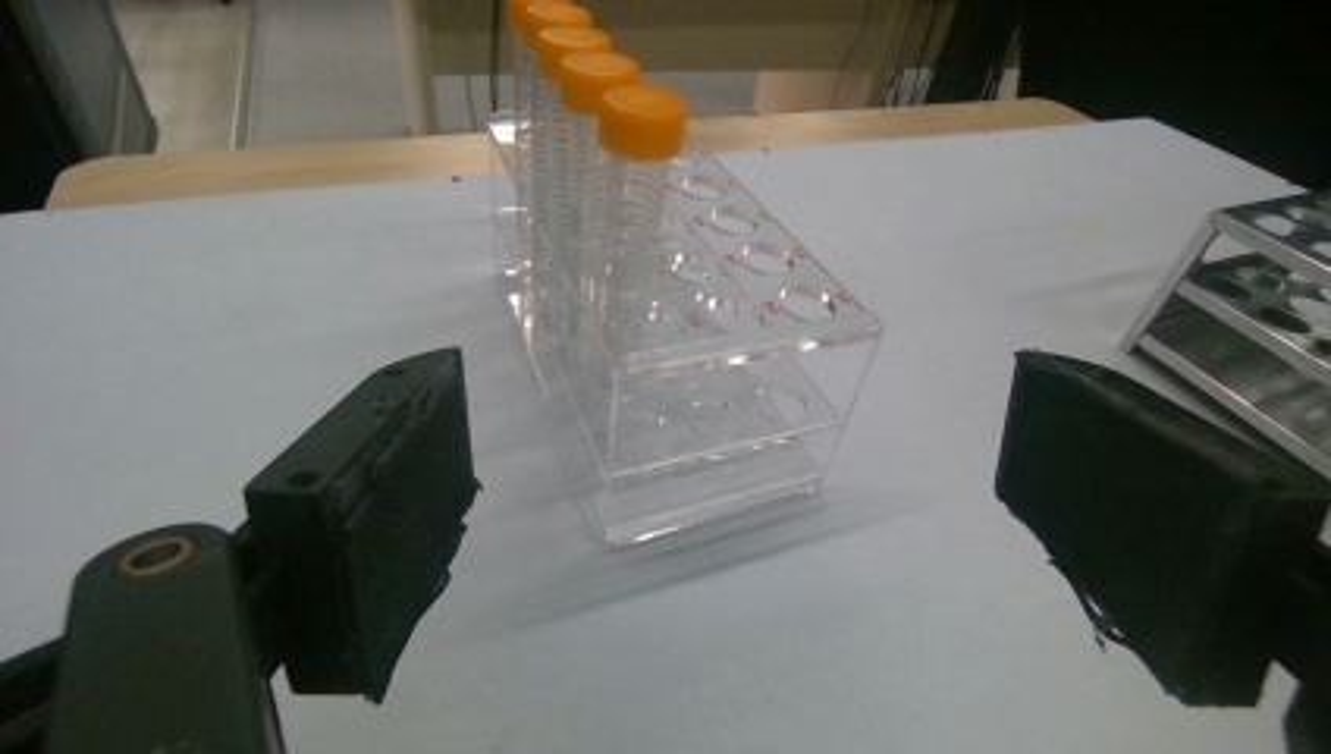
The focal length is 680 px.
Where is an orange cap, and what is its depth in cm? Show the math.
Pixel: (645, 111)
Opposite edges: (601, 122), (682, 122)
Size in the image = 682 - 601 = 81 px
Actual size ~ 1.9 cm
Distance from the camera = focal length * actual size / size in the image = 680 * 1.9 / 81 = 16.0 cm
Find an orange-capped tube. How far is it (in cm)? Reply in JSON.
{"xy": [560, 39], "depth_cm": 19.0}
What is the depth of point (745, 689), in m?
0.18
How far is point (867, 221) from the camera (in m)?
0.39
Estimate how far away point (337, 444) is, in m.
0.07
